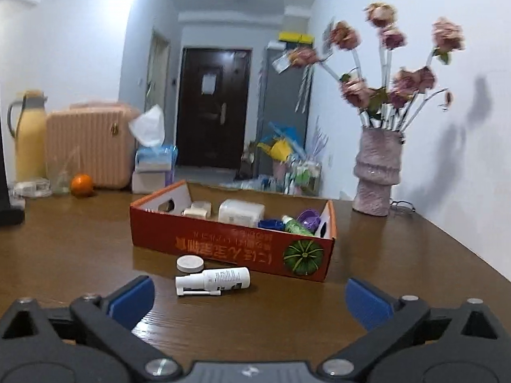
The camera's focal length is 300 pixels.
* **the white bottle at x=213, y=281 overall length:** 9.8 centimetres.
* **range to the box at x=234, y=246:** 44.2 centimetres.
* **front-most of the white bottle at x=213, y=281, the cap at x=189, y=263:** The white bottle.
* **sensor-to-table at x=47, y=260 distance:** 39.9 centimetres.
